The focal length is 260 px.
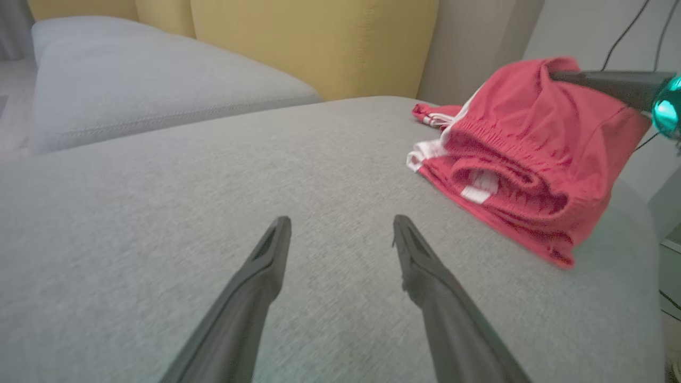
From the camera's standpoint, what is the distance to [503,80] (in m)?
0.233

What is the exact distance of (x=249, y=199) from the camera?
183 millimetres

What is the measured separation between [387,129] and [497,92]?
0.441ft

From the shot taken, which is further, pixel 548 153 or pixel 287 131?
pixel 287 131

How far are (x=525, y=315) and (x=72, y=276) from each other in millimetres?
245

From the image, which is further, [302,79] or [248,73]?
[302,79]

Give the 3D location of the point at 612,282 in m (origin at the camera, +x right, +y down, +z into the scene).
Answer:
(0.206, 0.060, 0.186)

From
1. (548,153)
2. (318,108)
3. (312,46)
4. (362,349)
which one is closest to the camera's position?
(362,349)

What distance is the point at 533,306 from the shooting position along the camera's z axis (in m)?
0.155

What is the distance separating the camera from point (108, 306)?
0.113 meters

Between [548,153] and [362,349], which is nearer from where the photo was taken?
[362,349]

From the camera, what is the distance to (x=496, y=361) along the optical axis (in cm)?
5.3

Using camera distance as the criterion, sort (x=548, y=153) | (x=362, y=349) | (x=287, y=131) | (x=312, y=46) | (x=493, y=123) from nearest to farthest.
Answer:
(x=362, y=349) → (x=548, y=153) → (x=493, y=123) → (x=287, y=131) → (x=312, y=46)

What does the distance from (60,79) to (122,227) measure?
59.2 cm

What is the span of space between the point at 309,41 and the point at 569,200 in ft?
2.353

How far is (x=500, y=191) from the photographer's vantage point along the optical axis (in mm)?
203

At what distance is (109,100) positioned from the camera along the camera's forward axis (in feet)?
1.343

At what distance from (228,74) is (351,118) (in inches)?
15.17

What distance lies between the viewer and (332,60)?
656 millimetres

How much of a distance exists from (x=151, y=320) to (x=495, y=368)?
131 mm

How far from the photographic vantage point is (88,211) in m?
0.157

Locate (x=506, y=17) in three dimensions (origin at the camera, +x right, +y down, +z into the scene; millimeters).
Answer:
(404, -453, 609)

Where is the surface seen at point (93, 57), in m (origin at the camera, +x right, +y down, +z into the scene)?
(-0.591, -0.349, 0.587)
